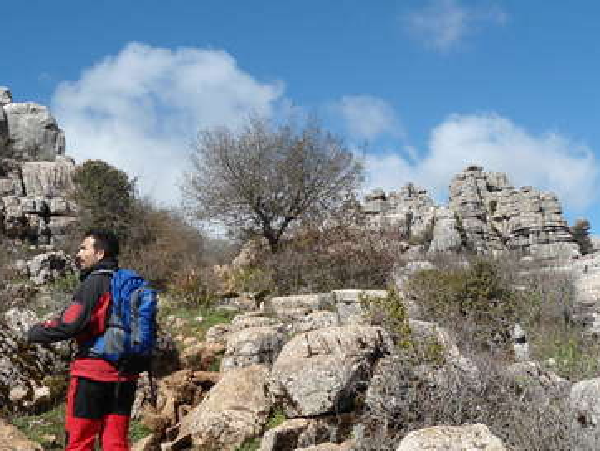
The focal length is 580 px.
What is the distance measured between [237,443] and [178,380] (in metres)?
1.94

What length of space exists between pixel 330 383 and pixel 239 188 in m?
14.5

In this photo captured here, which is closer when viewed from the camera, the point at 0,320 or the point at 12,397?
the point at 12,397

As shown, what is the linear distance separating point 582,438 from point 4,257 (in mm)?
12052

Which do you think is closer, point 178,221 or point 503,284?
point 503,284

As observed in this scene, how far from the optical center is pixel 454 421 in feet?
14.9

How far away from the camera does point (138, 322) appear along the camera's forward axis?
14.3 ft

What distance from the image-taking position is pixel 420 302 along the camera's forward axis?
32.7ft

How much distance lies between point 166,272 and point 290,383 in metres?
10.8

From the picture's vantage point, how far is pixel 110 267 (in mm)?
4600

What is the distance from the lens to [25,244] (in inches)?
864

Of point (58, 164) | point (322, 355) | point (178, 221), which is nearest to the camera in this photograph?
point (322, 355)

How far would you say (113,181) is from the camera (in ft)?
87.9

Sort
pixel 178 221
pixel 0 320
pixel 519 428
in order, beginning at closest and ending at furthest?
pixel 519 428, pixel 0 320, pixel 178 221

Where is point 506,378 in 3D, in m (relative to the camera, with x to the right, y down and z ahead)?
(1.82, 1.35, 4.97)

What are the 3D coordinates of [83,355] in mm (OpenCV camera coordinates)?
(-1530, 932, 4343)

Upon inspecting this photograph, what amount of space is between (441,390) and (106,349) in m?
2.65

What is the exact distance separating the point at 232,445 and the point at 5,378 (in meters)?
2.93

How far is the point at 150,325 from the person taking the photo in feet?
14.6

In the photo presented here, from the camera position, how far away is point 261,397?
6236 mm

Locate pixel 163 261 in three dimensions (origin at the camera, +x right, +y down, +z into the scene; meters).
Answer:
(-3.68, 0.97, 16.31)

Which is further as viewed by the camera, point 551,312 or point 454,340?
point 551,312

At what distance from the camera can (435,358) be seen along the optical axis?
17.1 ft
